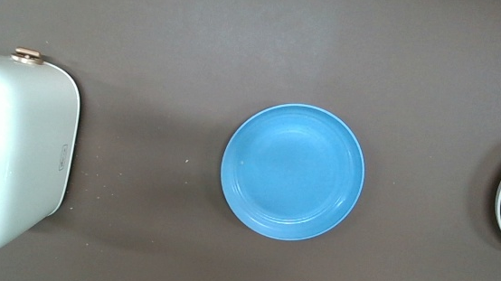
the blue plate distance from lens (inches):
20.0
the blue plate width, estimated (inches):
7.9
the white toaster distance to camera (inches):
14.7
